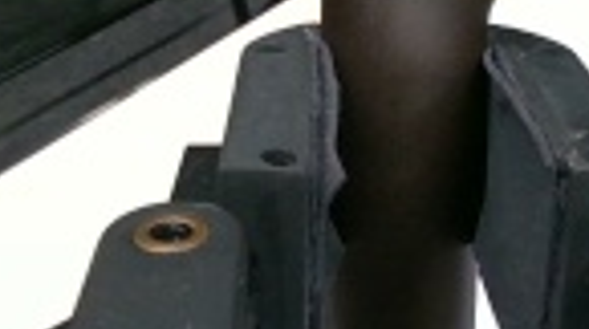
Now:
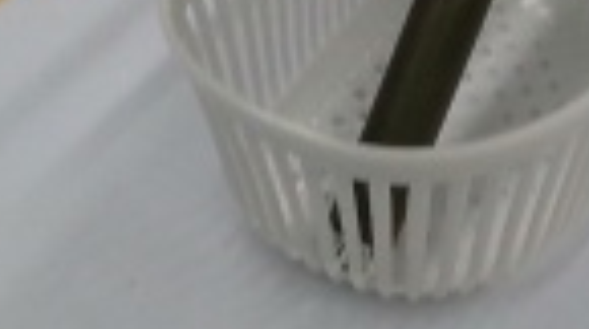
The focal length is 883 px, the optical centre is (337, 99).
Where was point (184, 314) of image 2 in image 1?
out of view
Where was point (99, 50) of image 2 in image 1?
out of view
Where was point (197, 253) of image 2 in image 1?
out of view
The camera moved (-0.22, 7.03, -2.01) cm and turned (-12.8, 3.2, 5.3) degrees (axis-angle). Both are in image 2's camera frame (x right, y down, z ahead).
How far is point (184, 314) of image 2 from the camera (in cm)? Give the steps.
Match in image 1: out of view, so can't triangulate
Depth ~ 23.6 cm
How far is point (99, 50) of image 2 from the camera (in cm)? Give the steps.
Match in image 1: out of view, so can't triangulate
Depth ~ 28.9 cm
